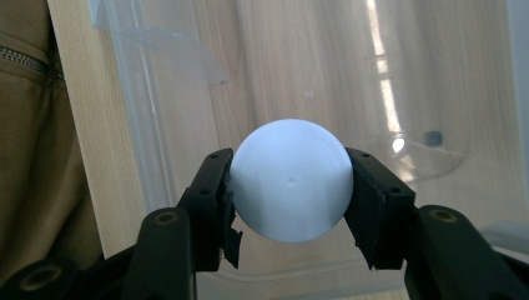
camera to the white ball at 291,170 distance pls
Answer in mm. Looks like 84mm.
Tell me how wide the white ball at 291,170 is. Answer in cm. Something like 3.9cm.
